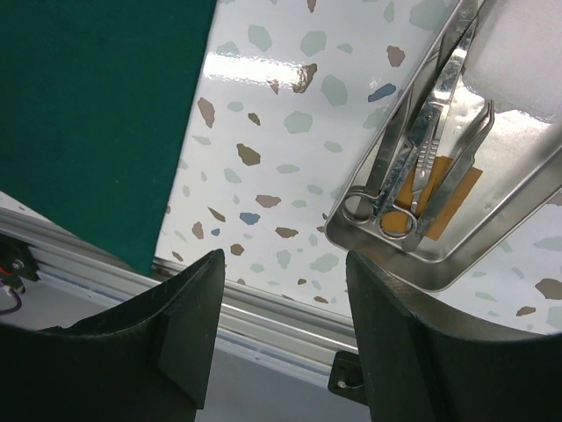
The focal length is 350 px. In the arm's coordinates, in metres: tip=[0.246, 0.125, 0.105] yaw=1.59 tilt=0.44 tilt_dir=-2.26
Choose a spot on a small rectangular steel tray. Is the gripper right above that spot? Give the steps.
Small rectangular steel tray: pixel (520, 154)
Going straight down, the gripper lands at: (336, 163)
Gap right in the picture ~ 0.100 m
Gap up in the picture ~ 0.022 m
Picture right, in the arm's axes = (cos(yaw), sin(yaw)) = (cos(1.59), sin(1.59)) = (-0.019, 1.000)
Picture up, in the arm's axes = (-sin(yaw), cos(yaw)) = (-1.000, -0.019)
Move = gap right * picture right + gap up * picture up = 0.100 * (-0.019, 1.000) + 0.022 * (-1.000, -0.019) = (-0.024, 0.100) m
Goal = tip + move = (0.246, 0.125) + (-0.024, 0.100) = (0.222, 0.225) m
Length of the move = sqrt((-0.024)**2 + 0.100**2) = 0.103 m
Lined up (within 0.02 m)? 0.103 >= 0.02, so no
